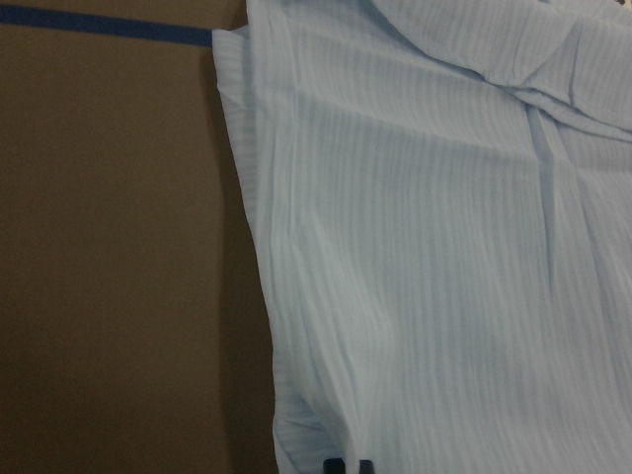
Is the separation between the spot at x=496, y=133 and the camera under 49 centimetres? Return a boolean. True
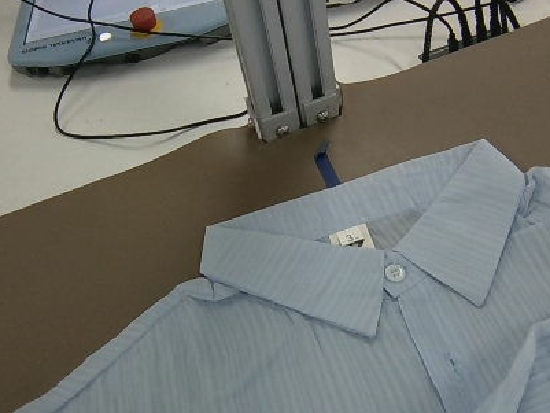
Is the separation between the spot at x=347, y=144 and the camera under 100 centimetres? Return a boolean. True
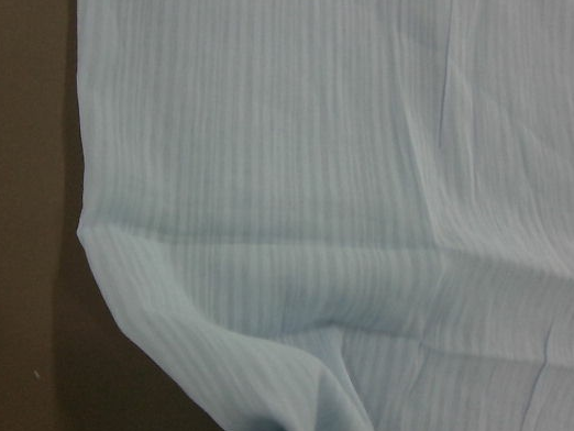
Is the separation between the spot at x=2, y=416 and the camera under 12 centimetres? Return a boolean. False
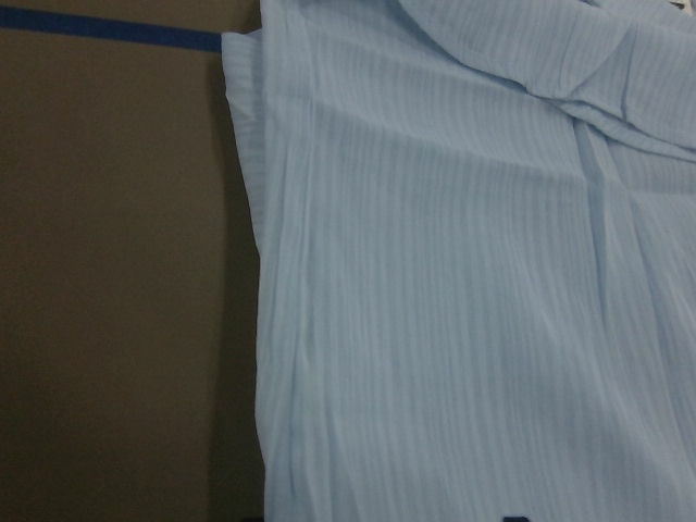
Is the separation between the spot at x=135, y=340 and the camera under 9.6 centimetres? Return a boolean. False
